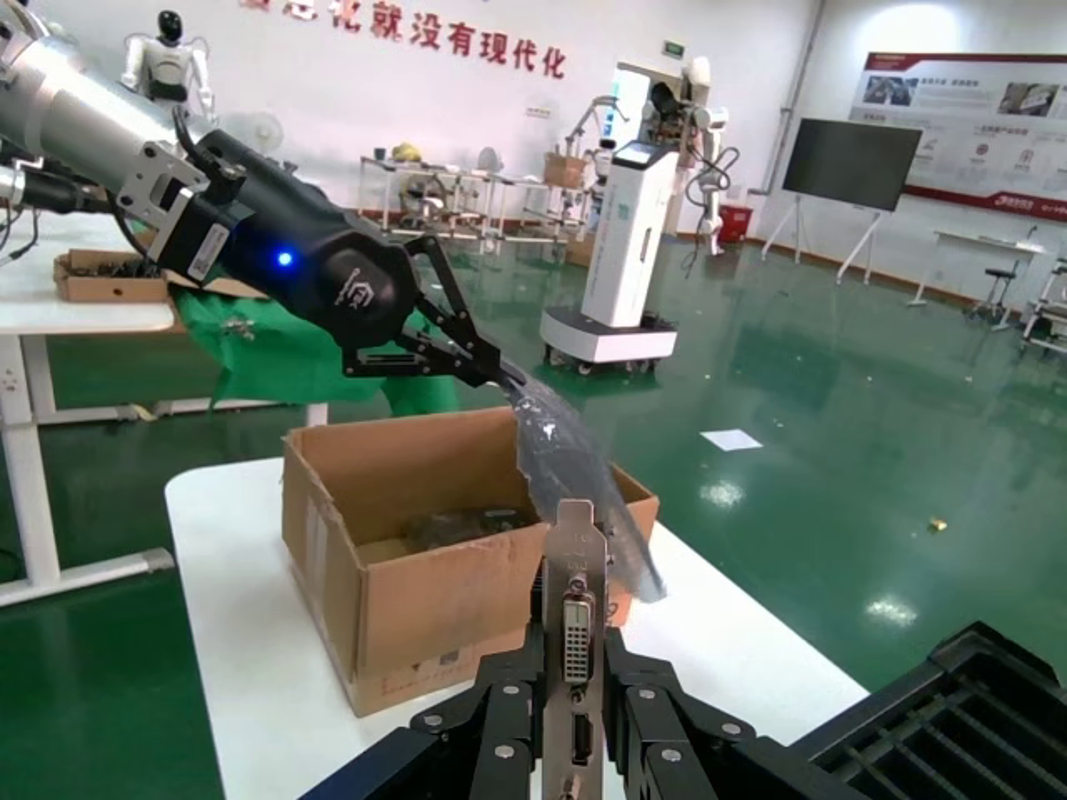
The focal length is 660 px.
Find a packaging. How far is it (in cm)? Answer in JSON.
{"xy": [409, 620], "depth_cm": 54.1}
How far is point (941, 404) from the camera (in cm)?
402.4
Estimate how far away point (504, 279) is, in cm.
531.3
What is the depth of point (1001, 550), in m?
2.48
